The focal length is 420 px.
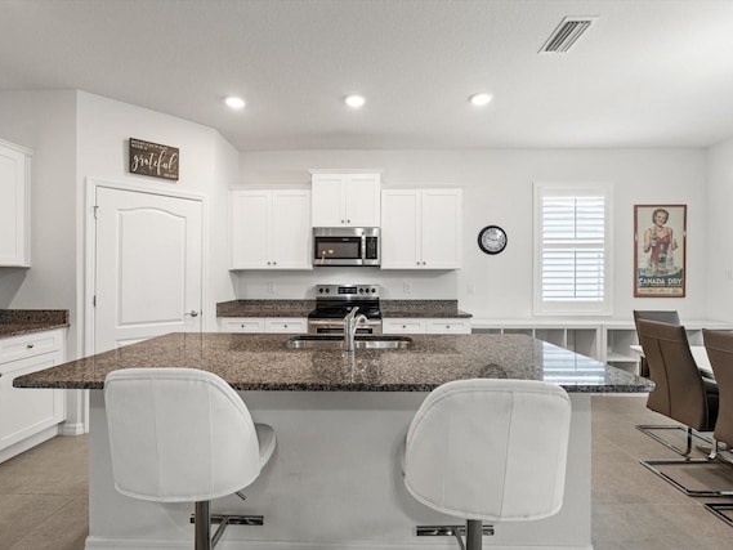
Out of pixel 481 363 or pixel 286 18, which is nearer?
pixel 481 363

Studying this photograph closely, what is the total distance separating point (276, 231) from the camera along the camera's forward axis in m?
4.44

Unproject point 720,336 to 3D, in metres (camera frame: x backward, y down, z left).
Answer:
(-2.27, 0.33, -1.89)

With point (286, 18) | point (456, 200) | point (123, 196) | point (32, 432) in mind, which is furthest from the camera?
point (456, 200)

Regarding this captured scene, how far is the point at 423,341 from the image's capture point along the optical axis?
230 centimetres

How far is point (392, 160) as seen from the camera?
15.6 feet

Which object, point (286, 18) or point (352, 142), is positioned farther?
point (352, 142)

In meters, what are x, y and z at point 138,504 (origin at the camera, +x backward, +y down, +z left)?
(-1.77, 0.97, 0.97)

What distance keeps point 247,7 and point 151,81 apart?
4.22 feet

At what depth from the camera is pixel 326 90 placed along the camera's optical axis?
3265mm

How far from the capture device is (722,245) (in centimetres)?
451

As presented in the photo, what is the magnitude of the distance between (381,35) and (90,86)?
2314 mm

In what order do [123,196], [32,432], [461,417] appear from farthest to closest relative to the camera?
[123,196] > [32,432] > [461,417]

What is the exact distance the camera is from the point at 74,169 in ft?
10.6

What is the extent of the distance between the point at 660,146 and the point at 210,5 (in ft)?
15.4

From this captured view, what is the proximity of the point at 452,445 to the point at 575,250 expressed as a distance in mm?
4202

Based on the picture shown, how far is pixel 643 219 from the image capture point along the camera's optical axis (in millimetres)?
4733

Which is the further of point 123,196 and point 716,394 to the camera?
point 123,196

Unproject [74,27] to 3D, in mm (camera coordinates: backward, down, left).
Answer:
(-2452, -1454, 1719)

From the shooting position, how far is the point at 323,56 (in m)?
2.74

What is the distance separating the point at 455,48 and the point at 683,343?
231cm

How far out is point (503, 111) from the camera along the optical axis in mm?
3662

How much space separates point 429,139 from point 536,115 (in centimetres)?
107
